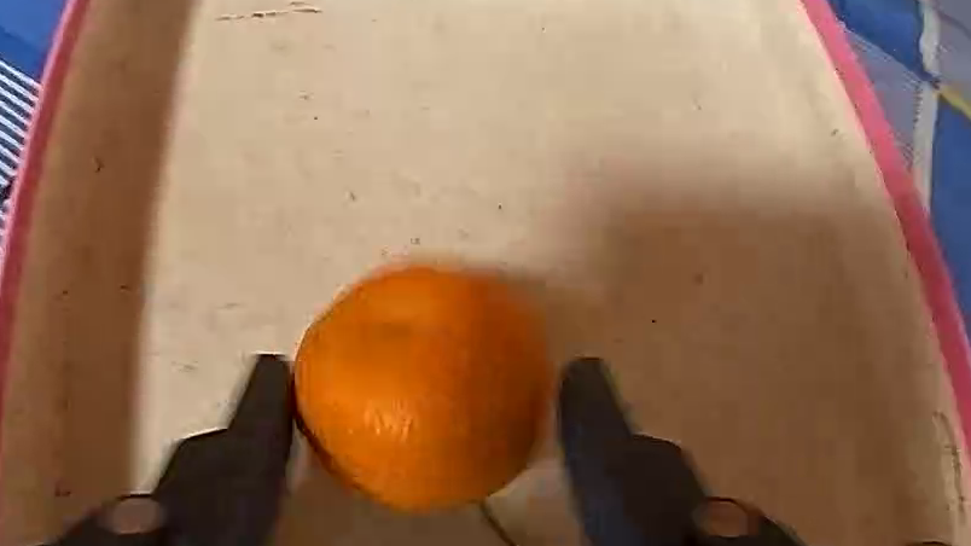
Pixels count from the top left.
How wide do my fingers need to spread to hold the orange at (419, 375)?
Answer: 3.7 centimetres
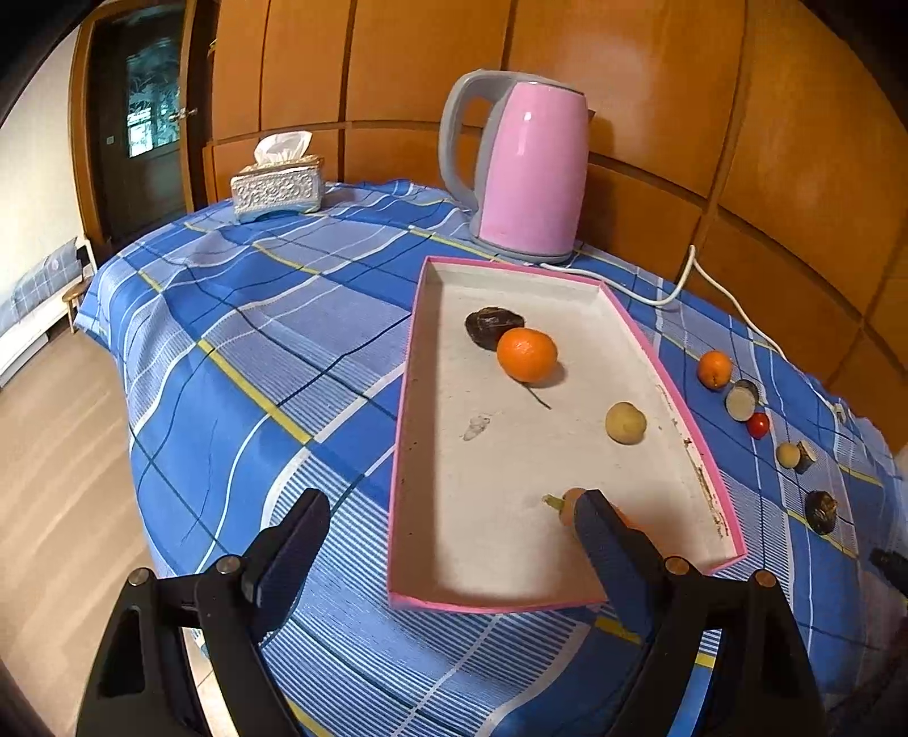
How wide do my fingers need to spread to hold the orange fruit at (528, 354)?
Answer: 4.0 centimetres
